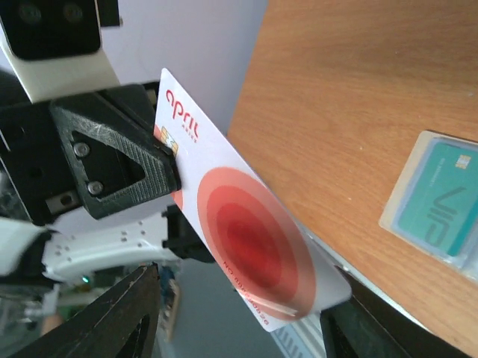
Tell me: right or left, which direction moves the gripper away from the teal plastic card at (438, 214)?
Left.
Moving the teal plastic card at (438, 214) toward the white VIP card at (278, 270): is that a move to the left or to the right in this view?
Left.
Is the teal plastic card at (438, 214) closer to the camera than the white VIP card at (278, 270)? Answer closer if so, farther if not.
Farther.
